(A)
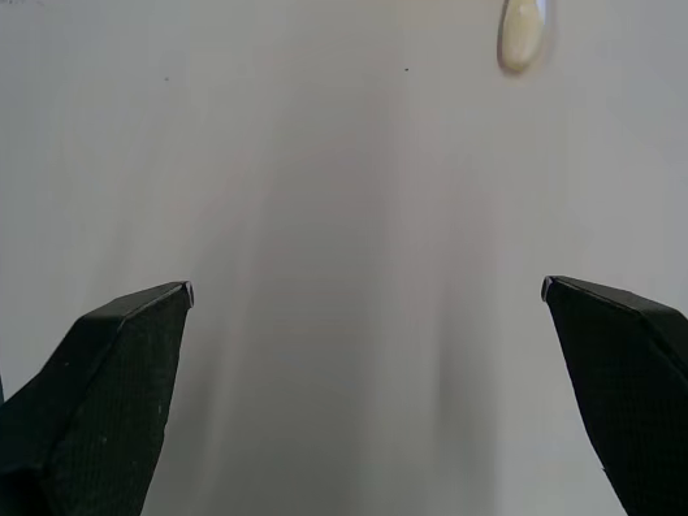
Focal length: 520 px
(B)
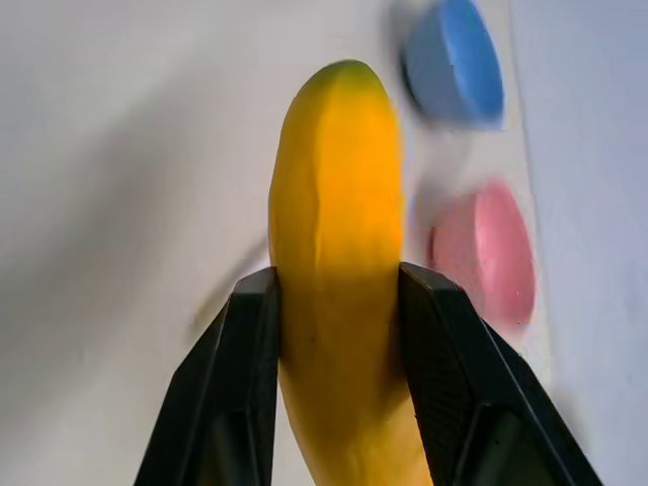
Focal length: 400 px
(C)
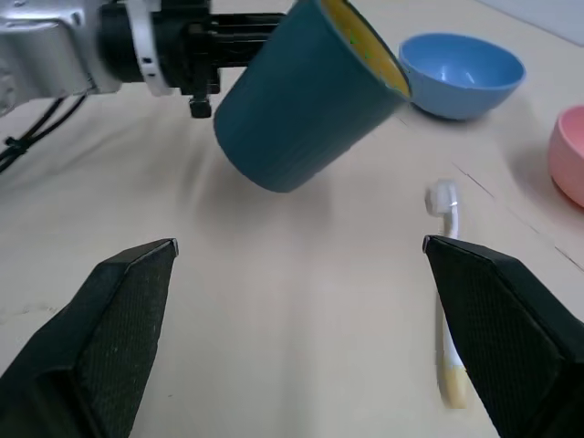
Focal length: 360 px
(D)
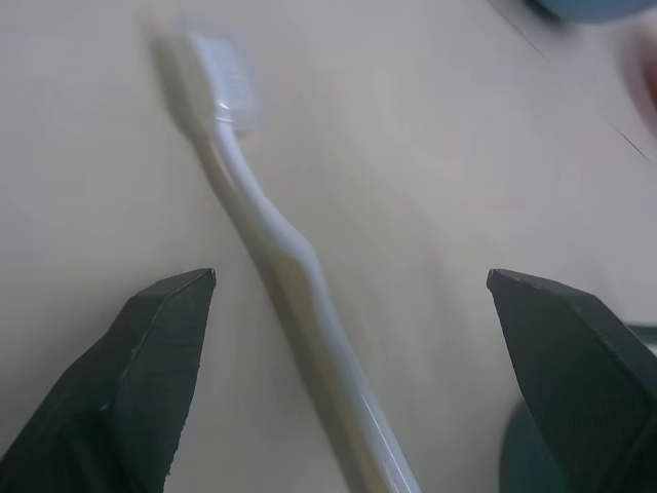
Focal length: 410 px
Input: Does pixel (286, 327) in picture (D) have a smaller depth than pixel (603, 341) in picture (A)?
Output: no
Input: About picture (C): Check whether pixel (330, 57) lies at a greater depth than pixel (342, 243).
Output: no
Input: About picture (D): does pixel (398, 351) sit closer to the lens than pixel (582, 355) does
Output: no
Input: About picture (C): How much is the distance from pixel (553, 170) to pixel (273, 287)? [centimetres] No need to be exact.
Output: 27 centimetres
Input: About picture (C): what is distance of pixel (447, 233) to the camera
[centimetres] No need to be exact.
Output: 29 centimetres
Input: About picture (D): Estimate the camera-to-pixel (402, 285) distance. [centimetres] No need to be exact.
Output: 14 centimetres
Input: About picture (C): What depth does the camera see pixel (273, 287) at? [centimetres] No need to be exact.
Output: 26 centimetres
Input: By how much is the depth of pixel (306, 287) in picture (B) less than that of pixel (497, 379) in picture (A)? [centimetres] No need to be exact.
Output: 9 centimetres
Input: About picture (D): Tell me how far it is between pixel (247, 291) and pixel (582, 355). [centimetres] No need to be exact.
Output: 8 centimetres
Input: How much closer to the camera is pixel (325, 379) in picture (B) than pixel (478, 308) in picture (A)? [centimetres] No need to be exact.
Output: 10 centimetres
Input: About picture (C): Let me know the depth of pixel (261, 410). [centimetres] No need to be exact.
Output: 20 centimetres
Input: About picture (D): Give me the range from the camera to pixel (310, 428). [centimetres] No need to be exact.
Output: 11 centimetres
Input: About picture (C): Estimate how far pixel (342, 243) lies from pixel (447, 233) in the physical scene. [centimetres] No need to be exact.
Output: 9 centimetres
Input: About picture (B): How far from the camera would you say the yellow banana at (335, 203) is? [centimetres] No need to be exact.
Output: 8 centimetres
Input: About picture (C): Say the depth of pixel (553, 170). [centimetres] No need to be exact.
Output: 31 centimetres
